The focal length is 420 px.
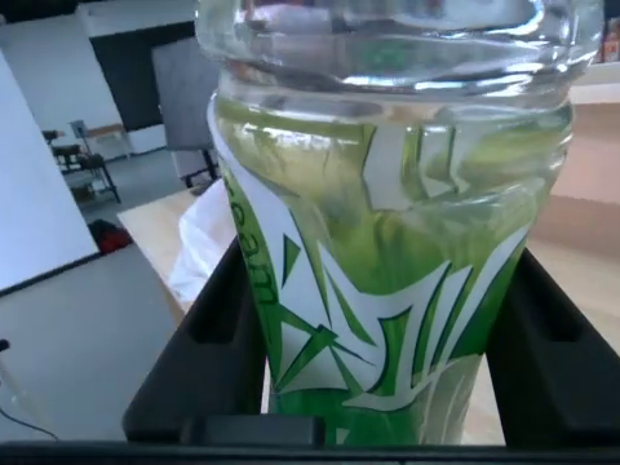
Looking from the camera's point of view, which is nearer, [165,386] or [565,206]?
[165,386]

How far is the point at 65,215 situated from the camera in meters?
2.771

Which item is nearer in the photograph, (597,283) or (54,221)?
(597,283)

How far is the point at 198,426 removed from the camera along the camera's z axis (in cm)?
6.5

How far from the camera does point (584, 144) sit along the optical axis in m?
0.540

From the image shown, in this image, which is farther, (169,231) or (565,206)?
(169,231)

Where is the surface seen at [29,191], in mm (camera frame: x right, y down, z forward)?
(-1668, -242, 2645)

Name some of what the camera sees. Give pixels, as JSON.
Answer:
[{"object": "green-label bottle", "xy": [389, 258]}]

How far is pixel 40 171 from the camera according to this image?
2.646m

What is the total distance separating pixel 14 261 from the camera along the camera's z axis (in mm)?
2709

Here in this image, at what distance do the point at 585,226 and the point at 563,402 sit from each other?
1.730ft

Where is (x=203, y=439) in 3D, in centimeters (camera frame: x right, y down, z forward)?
(-1.5, 3.0, 6.3)

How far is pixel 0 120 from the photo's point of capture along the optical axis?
100.24 inches

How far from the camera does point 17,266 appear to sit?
2.718 meters

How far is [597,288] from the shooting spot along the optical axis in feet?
1.288

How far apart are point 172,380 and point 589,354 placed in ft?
0.247

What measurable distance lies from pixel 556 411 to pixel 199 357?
0.062 m

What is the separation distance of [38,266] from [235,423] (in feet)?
10.475
